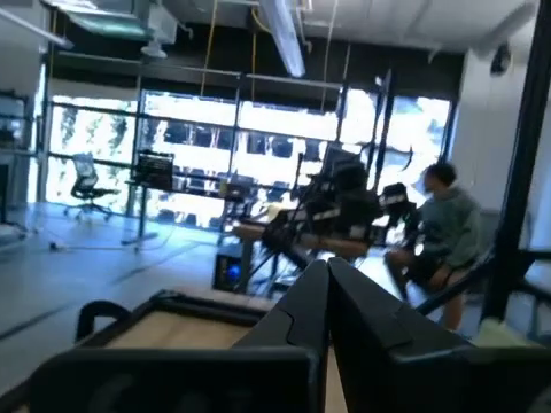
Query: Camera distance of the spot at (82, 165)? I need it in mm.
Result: It's roughly 4946 millimetres from the lens.
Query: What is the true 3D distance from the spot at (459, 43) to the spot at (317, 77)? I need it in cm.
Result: Looks like 168.9 centimetres.
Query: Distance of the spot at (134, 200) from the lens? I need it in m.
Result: Estimated at 4.972 metres.
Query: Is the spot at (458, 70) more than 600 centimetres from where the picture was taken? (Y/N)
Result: N.
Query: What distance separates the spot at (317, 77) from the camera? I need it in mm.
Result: I'd say 4662 millimetres.
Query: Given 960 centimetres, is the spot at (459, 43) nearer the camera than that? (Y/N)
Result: Y.
